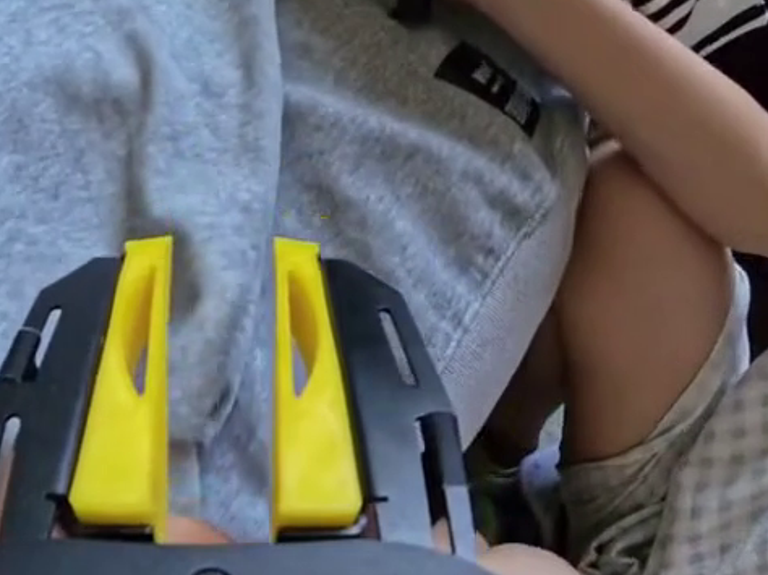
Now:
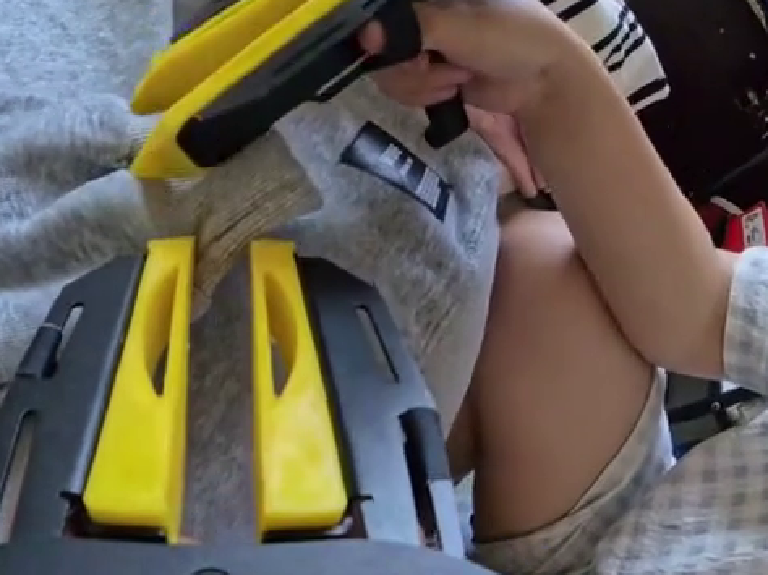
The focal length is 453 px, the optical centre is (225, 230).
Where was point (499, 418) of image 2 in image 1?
[587, 340]
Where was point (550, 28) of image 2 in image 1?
moved
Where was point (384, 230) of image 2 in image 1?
[473, 139]
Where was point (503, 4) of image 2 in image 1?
moved
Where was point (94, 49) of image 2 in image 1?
out of view
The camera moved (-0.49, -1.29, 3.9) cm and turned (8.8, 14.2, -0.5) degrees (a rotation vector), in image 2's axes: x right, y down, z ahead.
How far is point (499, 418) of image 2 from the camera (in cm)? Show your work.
Match in image 1: (587, 340)
Lens distortion: too large to triangulate
Depth ≈ 29.1 cm
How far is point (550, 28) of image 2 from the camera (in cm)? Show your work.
Match in image 1: it moved, so can't triangulate
Depth ≈ 15.5 cm
